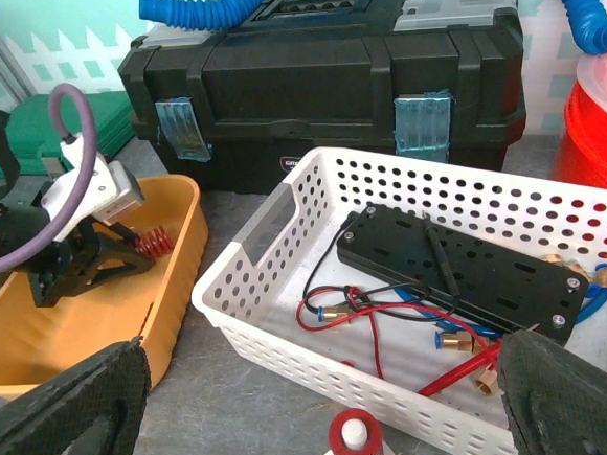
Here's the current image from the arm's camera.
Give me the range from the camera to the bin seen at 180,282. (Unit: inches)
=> Approx. 14.0 in.
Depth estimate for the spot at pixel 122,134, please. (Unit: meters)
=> Approx. 0.635 m.
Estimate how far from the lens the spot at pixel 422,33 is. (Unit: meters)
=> Approx. 0.322 m.
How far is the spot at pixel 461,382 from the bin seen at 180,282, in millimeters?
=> Approx. 239 mm.
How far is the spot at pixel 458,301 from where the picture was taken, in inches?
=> Approx. 12.5 in.
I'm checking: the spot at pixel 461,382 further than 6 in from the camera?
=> Yep.
